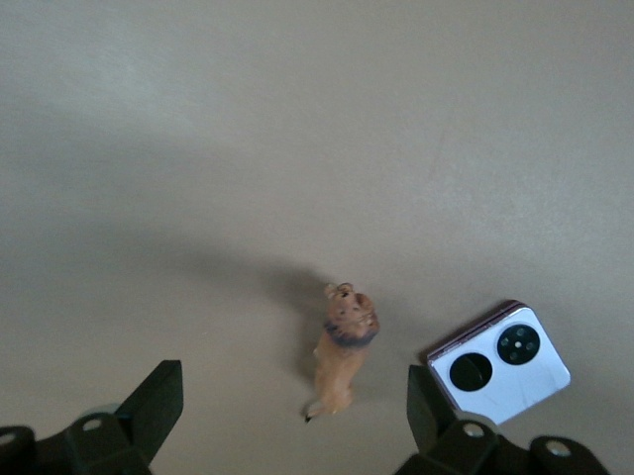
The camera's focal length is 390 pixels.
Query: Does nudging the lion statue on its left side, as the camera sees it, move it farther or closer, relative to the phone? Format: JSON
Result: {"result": "closer"}
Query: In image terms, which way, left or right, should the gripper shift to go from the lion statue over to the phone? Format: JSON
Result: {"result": "right"}
